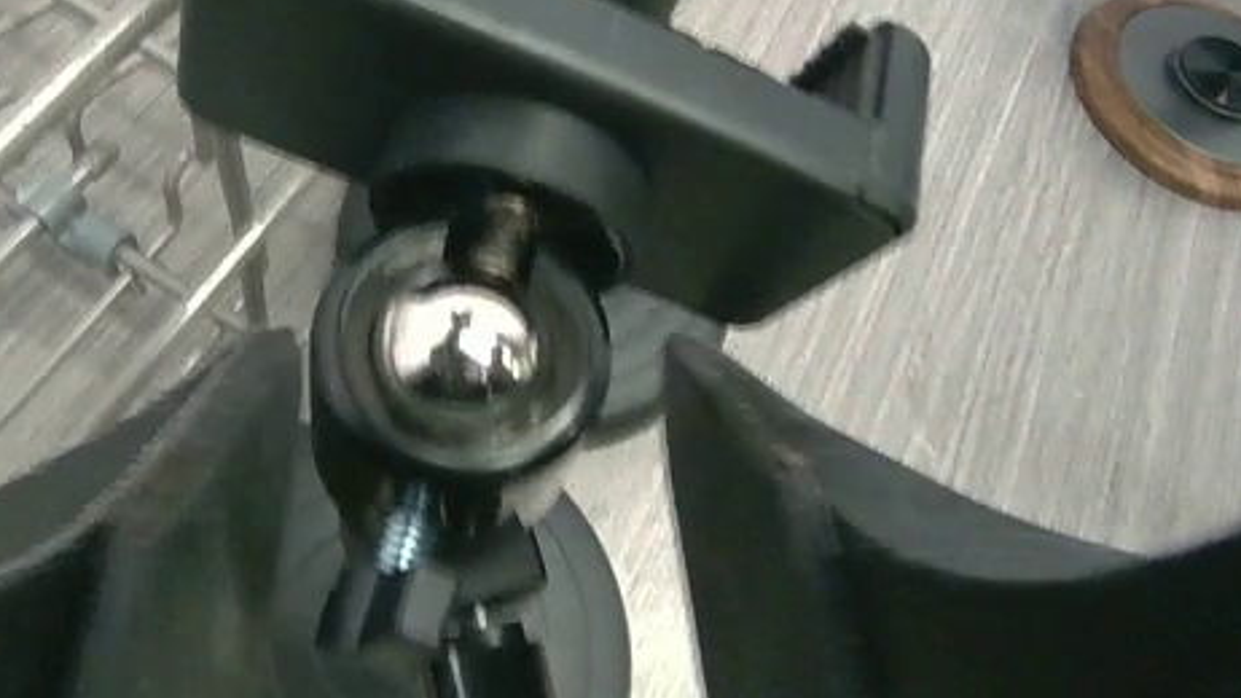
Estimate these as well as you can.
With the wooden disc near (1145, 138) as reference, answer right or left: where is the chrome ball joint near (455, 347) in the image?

left

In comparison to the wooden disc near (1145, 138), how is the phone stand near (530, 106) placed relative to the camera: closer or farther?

closer

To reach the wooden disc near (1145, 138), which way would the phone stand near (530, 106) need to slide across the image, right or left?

right

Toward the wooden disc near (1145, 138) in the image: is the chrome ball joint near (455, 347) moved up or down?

up

